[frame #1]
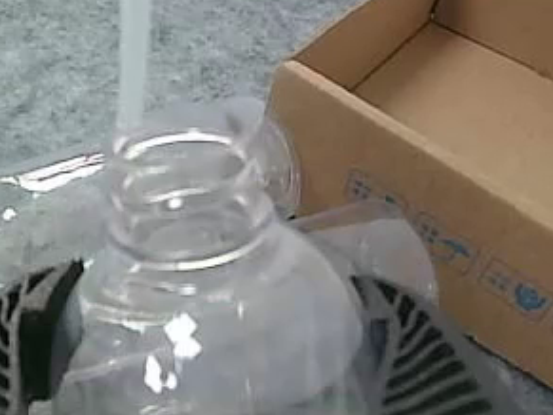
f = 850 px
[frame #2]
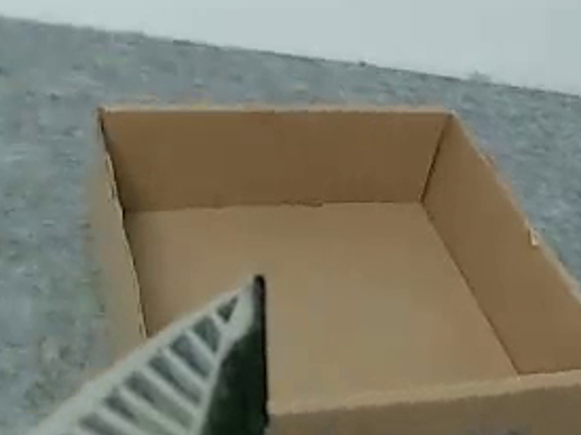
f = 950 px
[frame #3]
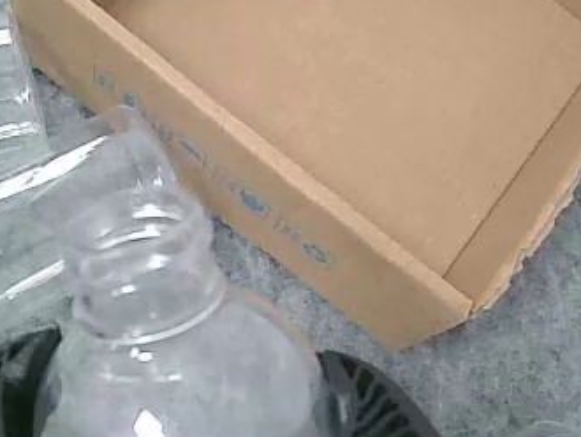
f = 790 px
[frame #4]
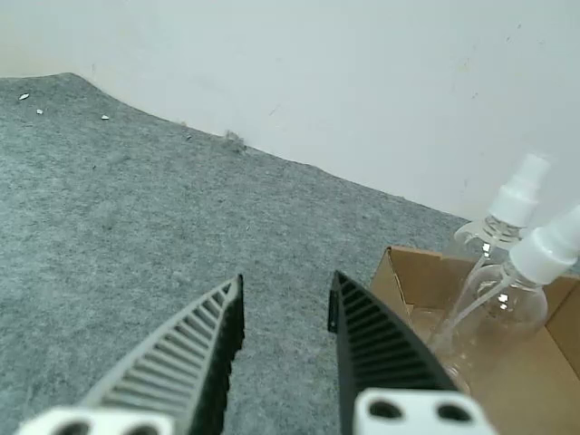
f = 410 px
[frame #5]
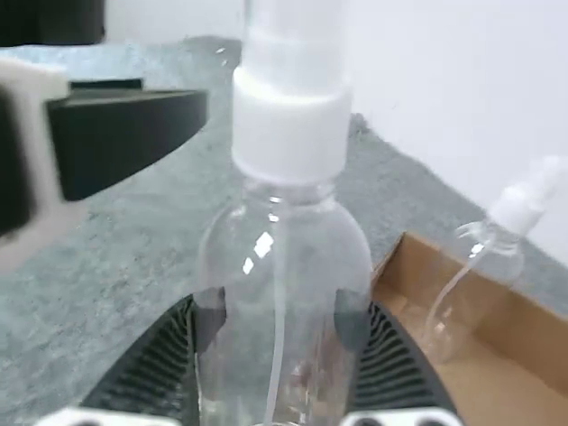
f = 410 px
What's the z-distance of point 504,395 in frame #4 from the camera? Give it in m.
About 0.272 m from the camera.
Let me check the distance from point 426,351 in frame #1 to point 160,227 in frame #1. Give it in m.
Around 0.043 m.
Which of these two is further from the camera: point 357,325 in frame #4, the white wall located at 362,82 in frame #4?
The white wall located at 362,82 in frame #4, I'd say.
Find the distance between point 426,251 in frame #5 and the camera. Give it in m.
0.284 m.
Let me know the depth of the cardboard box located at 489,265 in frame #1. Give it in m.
Its depth is about 0.249 m.
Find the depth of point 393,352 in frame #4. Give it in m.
Around 0.094 m.
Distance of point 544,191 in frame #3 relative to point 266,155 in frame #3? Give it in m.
Close to 0.082 m.
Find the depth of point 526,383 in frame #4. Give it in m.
Somewhere near 0.284 m.
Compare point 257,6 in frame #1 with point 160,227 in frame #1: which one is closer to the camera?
Should be point 160,227 in frame #1.
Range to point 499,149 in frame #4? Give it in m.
The camera is 0.420 m from point 499,149 in frame #4.
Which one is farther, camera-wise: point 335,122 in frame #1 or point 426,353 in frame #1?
It's point 335,122 in frame #1.
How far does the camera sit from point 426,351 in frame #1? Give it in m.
It's roughly 0.111 m from the lens.
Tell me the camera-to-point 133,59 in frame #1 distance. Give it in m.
Point 133,59 in frame #1 sits about 0.318 m away.
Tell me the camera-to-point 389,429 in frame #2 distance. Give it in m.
0.292 m or so.
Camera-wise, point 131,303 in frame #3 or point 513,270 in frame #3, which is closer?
Point 131,303 in frame #3, I think.
